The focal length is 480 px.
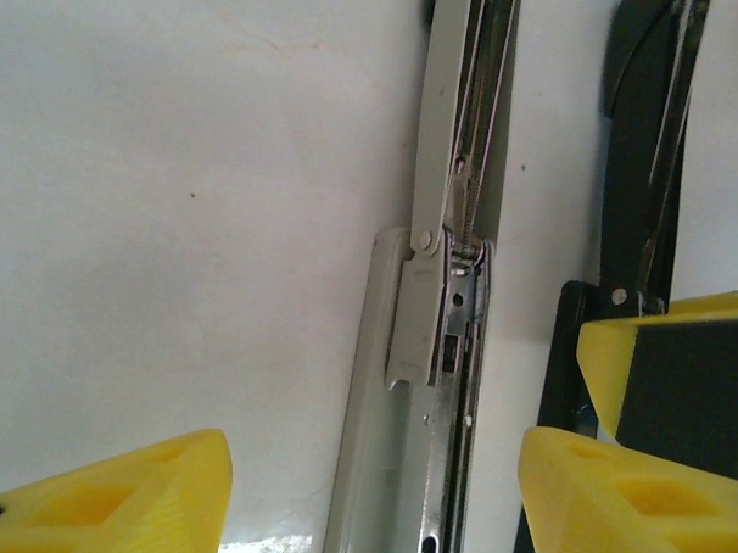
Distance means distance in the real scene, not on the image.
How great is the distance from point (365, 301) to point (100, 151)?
8.5 cm

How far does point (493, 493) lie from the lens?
0.579 ft

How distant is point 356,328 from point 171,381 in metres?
0.06

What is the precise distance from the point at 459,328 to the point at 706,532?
0.275ft

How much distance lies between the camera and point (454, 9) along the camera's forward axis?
150mm

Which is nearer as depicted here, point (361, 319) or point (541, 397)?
point (361, 319)

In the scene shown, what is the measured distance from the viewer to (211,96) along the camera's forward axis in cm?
13.5

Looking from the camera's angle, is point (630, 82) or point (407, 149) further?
point (630, 82)

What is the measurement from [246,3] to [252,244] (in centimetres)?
7.1

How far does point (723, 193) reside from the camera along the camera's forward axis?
0.25 metres

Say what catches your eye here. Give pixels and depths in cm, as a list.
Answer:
- grey stapler (445, 286): 13.3 cm
- black stapler (648, 154): 18.6 cm

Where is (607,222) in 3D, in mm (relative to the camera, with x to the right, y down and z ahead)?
(99, -22, 198)

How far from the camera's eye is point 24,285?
115mm

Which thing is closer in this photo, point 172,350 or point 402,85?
point 172,350

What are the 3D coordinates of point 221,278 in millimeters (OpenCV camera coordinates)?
(-42, 1, 135)

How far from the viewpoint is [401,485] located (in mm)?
135

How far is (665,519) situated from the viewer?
6.0 cm

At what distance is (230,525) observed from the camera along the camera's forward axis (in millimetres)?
135
